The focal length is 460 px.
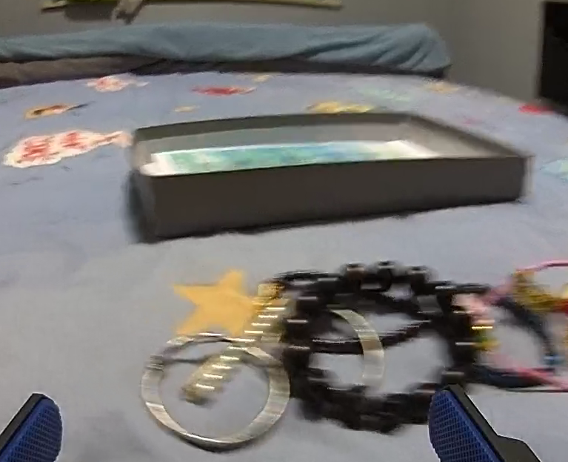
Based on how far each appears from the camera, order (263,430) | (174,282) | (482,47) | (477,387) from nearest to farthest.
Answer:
(263,430) → (477,387) → (174,282) → (482,47)

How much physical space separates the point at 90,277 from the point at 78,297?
1.9 cm

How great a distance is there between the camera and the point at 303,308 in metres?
0.188

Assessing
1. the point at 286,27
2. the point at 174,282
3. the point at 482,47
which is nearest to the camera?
the point at 174,282

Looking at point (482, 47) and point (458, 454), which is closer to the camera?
point (458, 454)

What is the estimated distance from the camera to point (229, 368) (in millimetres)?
169

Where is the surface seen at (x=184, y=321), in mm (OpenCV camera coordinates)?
(-42, 38, 188)

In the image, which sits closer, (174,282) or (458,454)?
(458,454)

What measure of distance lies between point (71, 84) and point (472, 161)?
3.148 ft

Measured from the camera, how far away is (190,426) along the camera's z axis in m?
0.144

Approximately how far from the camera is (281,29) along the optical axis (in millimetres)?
1296

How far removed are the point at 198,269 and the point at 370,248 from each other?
0.094m

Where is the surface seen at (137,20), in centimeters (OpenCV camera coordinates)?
(-74.6, -112.7, 214.3)

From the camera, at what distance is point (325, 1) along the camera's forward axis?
2.328 metres

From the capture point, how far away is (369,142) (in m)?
0.475

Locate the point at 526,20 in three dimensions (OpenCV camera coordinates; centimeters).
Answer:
(119.7, -104.1, 183.2)

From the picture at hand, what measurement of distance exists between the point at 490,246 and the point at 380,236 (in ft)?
0.229

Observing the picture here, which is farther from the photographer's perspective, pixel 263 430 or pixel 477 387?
pixel 477 387

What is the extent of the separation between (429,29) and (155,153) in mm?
1279

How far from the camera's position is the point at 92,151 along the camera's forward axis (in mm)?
445

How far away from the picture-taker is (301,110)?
691mm

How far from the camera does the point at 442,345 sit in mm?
185

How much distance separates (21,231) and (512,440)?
291 millimetres
